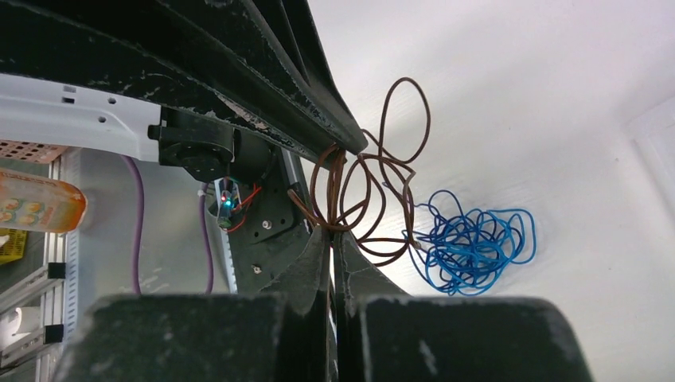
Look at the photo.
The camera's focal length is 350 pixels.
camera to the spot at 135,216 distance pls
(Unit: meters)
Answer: 0.548
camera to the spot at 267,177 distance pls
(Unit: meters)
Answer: 0.414
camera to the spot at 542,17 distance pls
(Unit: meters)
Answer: 0.313
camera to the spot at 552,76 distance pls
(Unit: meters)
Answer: 0.298
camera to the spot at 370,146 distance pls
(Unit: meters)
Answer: 0.371
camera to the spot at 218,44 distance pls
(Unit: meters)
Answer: 0.095
